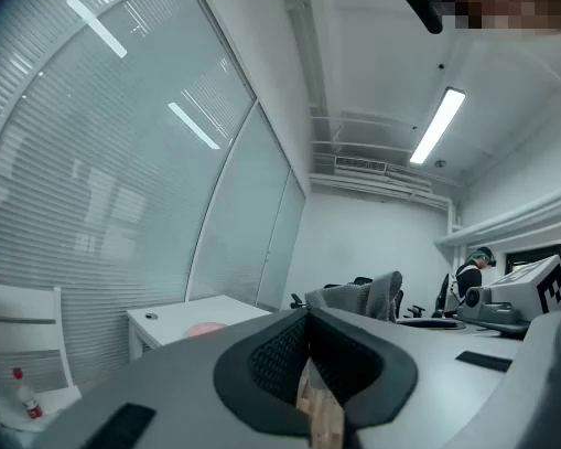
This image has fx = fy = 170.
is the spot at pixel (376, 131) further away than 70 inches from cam Yes.
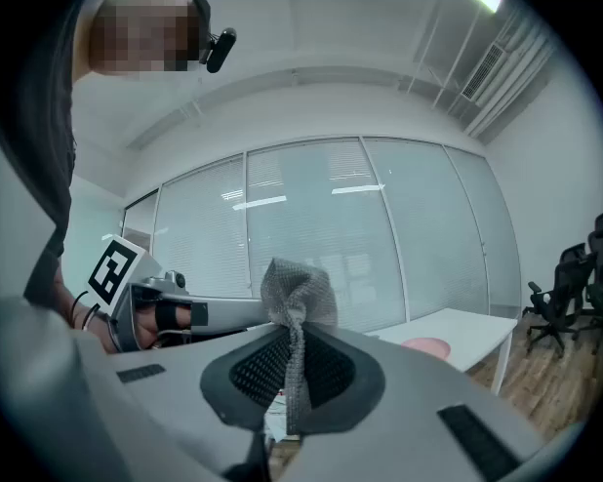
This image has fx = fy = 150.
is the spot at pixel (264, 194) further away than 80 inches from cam No.
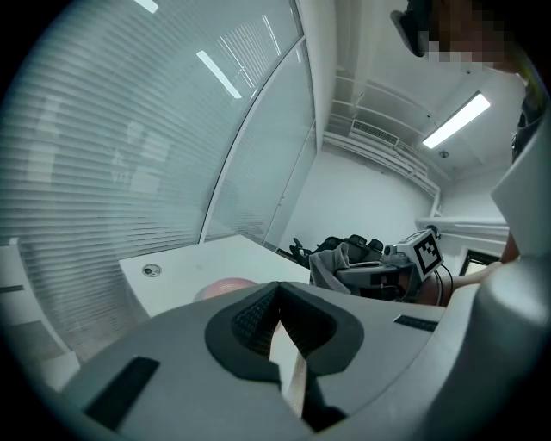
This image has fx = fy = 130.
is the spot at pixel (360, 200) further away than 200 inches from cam No.
